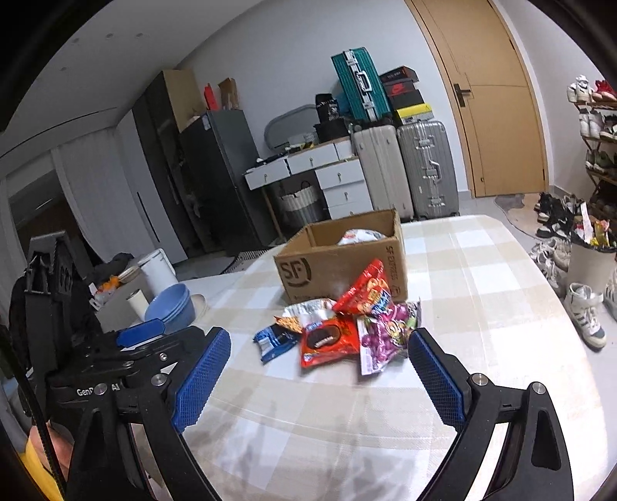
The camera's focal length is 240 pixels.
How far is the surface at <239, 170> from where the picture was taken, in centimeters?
212.6 cm
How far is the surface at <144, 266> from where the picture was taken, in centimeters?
90.5 cm
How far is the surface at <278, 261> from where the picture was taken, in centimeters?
41.0 cm
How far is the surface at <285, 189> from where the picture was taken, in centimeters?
218.8 cm
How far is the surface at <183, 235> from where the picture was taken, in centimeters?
285.1 cm
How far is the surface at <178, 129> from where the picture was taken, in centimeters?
196.6 cm
